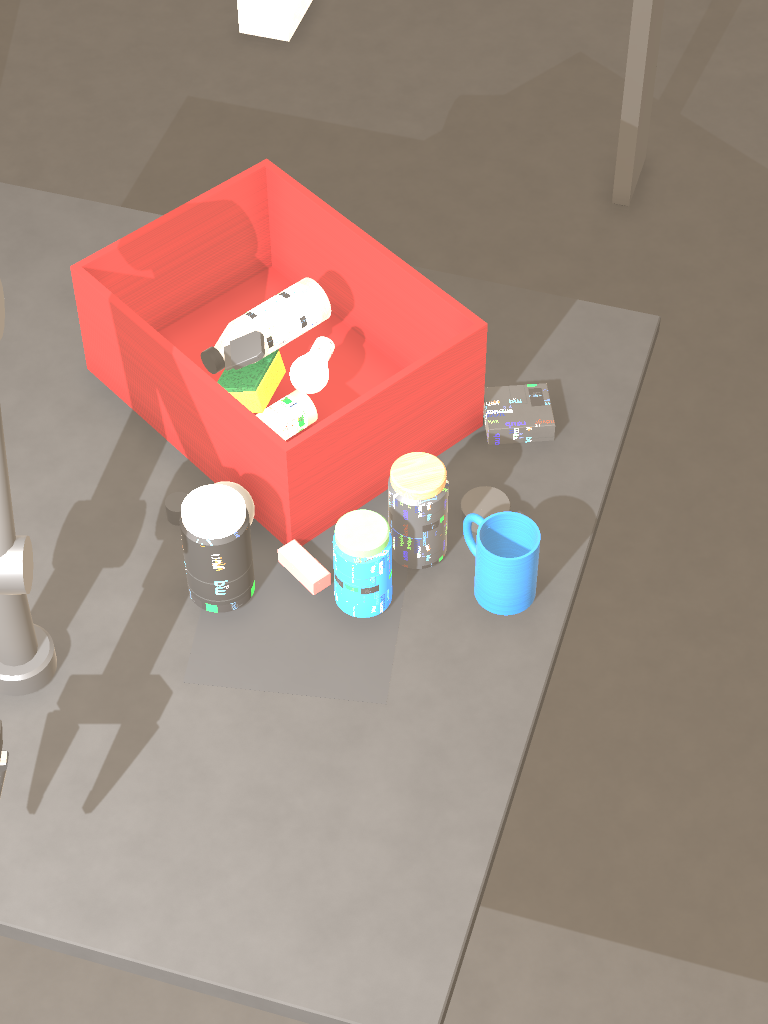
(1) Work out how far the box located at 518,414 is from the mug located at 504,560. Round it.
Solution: 0.3 meters.
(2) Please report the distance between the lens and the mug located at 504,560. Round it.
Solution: 2.1 meters.
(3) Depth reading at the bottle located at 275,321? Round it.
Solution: 2.3 meters.
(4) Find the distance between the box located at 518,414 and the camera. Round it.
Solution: 2.3 meters.
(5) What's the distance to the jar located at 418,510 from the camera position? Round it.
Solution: 2.1 meters.
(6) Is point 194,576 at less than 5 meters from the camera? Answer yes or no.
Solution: Yes.
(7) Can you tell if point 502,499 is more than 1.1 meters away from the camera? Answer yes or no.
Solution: Yes.
